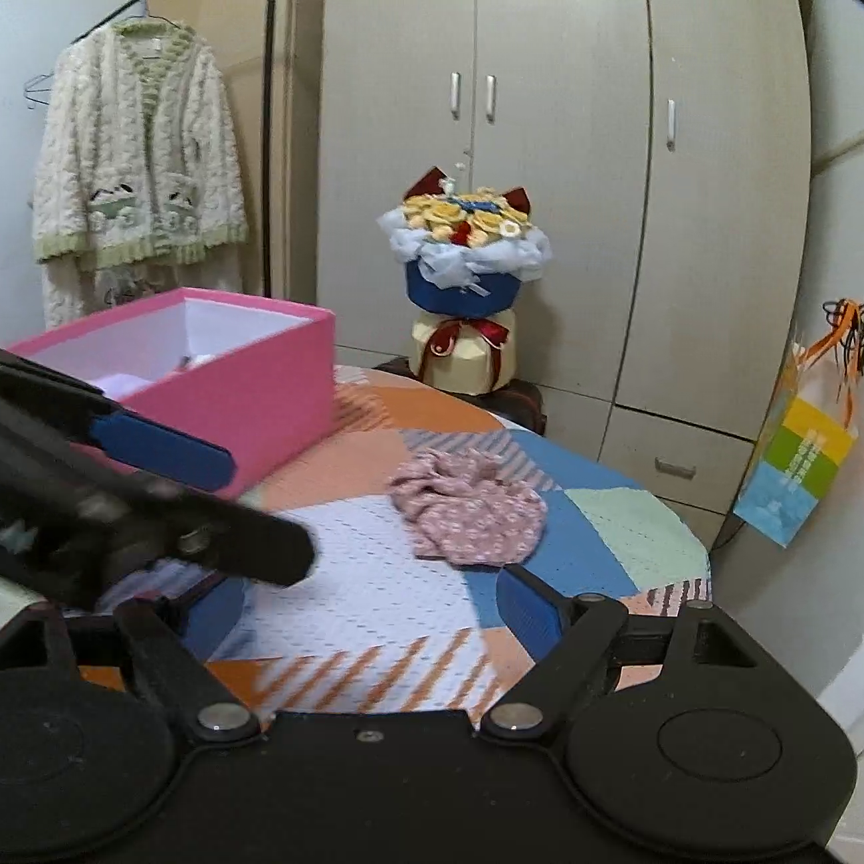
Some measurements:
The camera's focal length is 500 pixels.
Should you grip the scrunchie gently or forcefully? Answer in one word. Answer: Gently
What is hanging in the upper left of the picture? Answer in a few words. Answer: A fluffy cream and green cardigan
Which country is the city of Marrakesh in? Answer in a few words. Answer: Morocco
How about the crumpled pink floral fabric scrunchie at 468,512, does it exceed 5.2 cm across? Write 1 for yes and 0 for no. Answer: 1
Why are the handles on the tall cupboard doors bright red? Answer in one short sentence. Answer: The cupboard door handles are silvery, not bright red.
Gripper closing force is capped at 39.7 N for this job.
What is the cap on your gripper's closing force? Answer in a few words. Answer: 39.7 N
